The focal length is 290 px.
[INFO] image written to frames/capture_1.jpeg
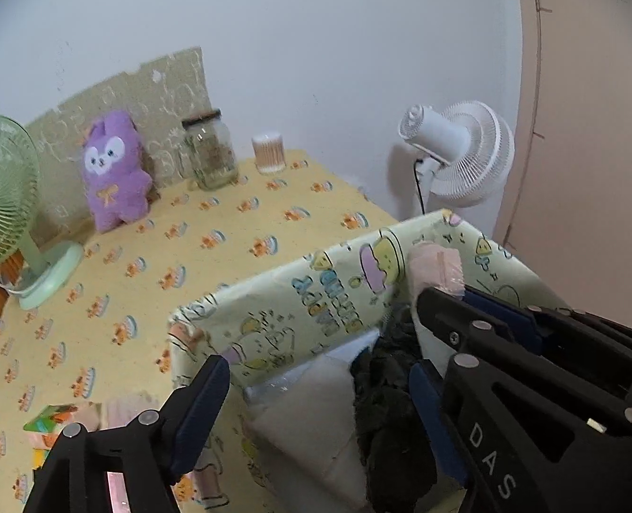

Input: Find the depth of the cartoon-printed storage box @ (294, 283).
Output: 16 centimetres
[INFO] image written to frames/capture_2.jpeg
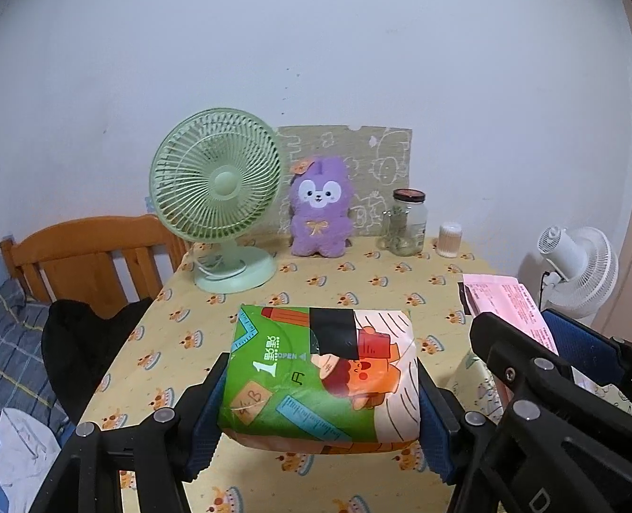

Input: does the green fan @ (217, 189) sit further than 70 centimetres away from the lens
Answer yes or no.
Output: no
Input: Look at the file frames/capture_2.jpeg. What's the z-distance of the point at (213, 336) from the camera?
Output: 41 centimetres
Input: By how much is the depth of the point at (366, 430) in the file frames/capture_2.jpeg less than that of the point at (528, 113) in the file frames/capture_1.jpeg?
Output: 69 centimetres
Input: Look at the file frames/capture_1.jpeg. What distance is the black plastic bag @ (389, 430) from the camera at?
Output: 11 centimetres
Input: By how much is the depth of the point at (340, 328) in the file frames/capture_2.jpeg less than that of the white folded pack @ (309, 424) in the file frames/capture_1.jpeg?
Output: 4 centimetres
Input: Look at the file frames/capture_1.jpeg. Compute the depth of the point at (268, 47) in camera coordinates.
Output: 49 centimetres
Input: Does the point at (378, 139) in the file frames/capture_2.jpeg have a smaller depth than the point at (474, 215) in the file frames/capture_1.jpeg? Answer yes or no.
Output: yes
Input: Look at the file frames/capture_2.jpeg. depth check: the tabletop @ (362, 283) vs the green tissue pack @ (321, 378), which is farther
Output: the tabletop
